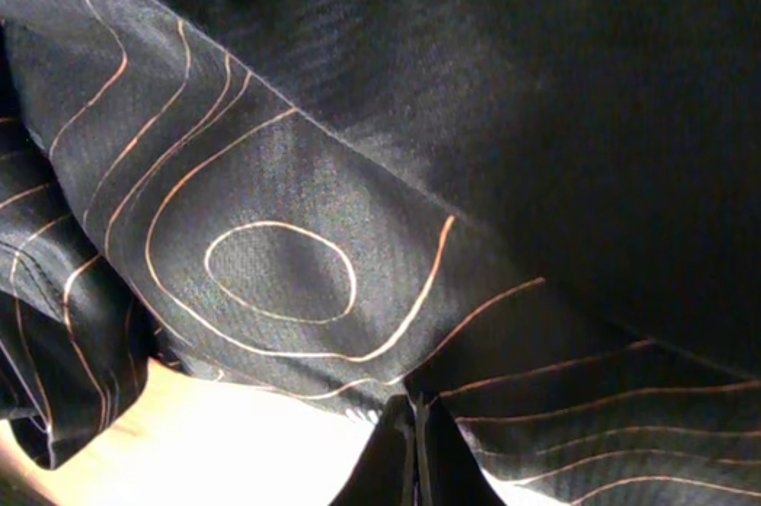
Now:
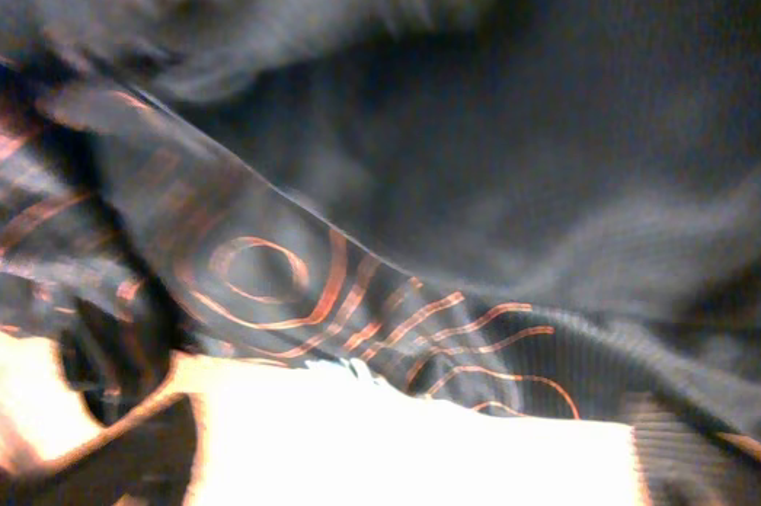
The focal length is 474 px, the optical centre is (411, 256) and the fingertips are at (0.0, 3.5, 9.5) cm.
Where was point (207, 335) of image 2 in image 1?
[187, 353]
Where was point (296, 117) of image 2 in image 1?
out of view
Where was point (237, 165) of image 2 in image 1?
[236, 75]
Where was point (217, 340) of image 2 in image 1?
[202, 363]
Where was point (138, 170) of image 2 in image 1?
[65, 86]
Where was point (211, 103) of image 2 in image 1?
out of view
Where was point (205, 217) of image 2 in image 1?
[178, 168]
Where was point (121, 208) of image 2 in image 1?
[48, 151]
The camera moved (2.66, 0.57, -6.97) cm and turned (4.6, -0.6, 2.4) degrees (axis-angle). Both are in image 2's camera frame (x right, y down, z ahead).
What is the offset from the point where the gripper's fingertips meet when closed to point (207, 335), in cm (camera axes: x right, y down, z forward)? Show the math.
Match in image 1: (187, 353)
Lens distortion: small
With the camera's turn undone = (187, 353) rotated by (-4.6, 0.6, -2.4) degrees = (194, 402)
Parallax in y = 402 − 335 = 67 px
Pixels from centre = 402 − 256 = 146 px
Depth = (focal length × move down − pixels from centre × move ahead) / parallax = (474 × 0.57 − 146 × (-6.97)) / 67 = (270.18 − (-1017.62)) / 67 = 1287.8 / 67 = 19.2 cm
Right of the camera = (x − centre x) × depth / focal length = (207 − 411) × 19.2 / 474 = -8.3 cm
Down from the camera = (y − centre y) × depth / focal length = (335 − 256) × 19.2 / 474 = 3.2 cm
From the fingertips = (right, down, depth) − fingertips = (-8.3, 3.2, 19.2) − (0.0, 3.5, 9.5) = (-8.3, -0.3, 9.7) cm
Between the fingers? no
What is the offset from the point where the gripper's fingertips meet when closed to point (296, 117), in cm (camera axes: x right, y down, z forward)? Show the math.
Match in image 1: out of view, so can't triangulate
Depth ≈ 12.6 cm
Right of the camera = (x − centre x) × depth / focal length = (296 − 411) × 12.6 / 474 = -3.1 cm
Down from the camera = (y − centre y) × depth / focal length = (117 − 256) × 12.6 / 474 = -3.7 cm
From the fingertips = (right, down, depth) − fingertips = (-3.1, -3.7, 12.6) − (0.0, 3.5, 9.5) = (-3.1, -7.2, 3.1) cm
Between the fingers? no
